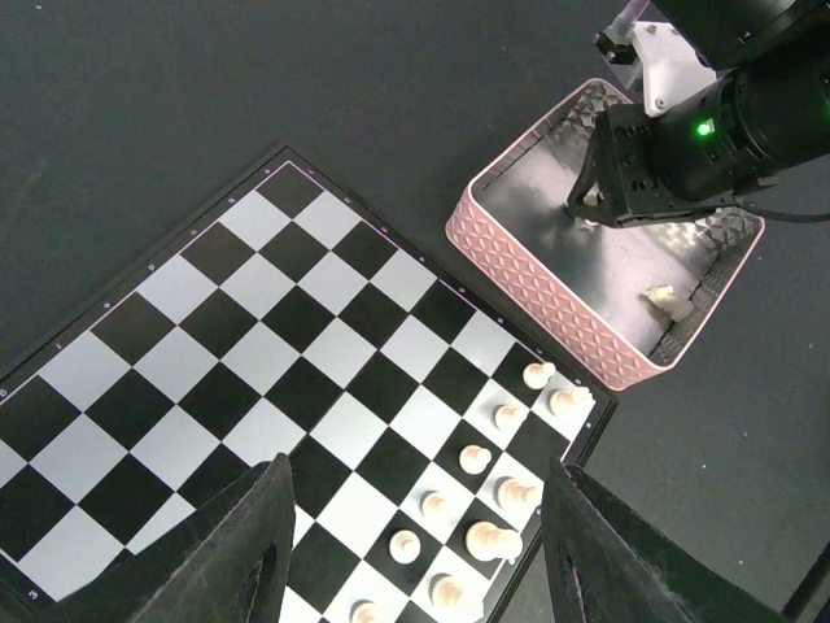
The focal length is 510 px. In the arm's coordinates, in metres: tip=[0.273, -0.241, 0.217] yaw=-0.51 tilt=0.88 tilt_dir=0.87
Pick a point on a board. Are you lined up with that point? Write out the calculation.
Board: at (289, 327)
Where the gripper would land, going straight down: (339, 520)
Gap right in the picture ≈ -0.036 m
Gap up in the picture ≈ 0.104 m
Picture right, in the arm's axes = (cos(yaw), sin(yaw)) = (cos(-0.51), sin(-0.51)) = (0.873, -0.488)
Picture up, in the arm's axes = (-sin(yaw), cos(yaw)) = (0.488, 0.873)
Move = gap right * picture right + gap up * picture up = -0.036 * (0.873, -0.488) + 0.104 * (0.488, 0.873) = (0.019, 0.108) m
Goal = tip + move = (0.273, -0.241) + (0.019, 0.108) = (0.292, -0.133) m
Length of the move = sqrt(0.019^2 + 0.108^2) = 0.110 m
Lined up (within 0.02 m)? 0.110 >= 0.02, so no
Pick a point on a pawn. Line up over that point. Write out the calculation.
Pawn: at (537, 375)
Where the gripper would land, going straight down: (339, 520)
Gap right in the picture ≈ 0.113 m
Gap up in the picture ≈ 0.084 m
Picture right, in the arm's axes = (cos(yaw), sin(yaw)) = (cos(-0.51), sin(-0.51)) = (0.873, -0.488)
Picture up, in the arm's axes = (-sin(yaw), cos(yaw)) = (0.488, 0.873)
Move = gap right * picture right + gap up * picture up = 0.113 * (0.873, -0.488) + 0.084 * (0.488, 0.873) = (0.140, 0.018) m
Goal = tip + move = (0.273, -0.241) + (0.140, 0.018) = (0.413, -0.223) m
Length of the move = sqrt(0.140^2 + 0.018^2) = 0.141 m
Lined up before moving (within 0.02 m)? 0.141 >= 0.02, so no
